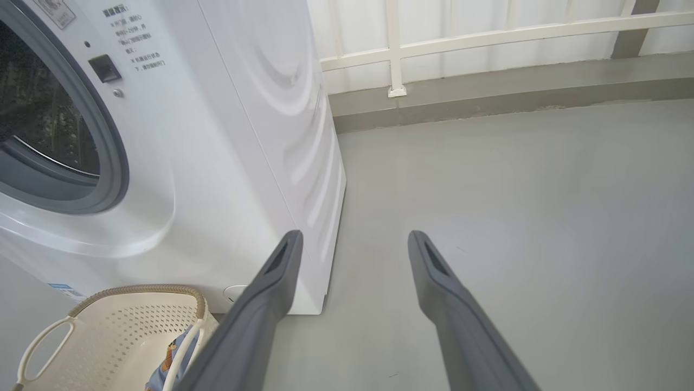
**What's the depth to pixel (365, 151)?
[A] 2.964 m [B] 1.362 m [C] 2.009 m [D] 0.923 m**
[D] 0.923 m

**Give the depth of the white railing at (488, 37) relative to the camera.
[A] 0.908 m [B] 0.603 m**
[A] 0.908 m

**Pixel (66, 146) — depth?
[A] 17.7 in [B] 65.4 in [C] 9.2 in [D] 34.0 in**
[A] 17.7 in

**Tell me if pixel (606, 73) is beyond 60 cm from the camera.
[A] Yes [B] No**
[A] Yes

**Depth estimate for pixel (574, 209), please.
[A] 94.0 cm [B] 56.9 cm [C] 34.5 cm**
[B] 56.9 cm

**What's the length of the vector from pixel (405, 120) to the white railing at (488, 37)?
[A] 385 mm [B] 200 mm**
[A] 385 mm

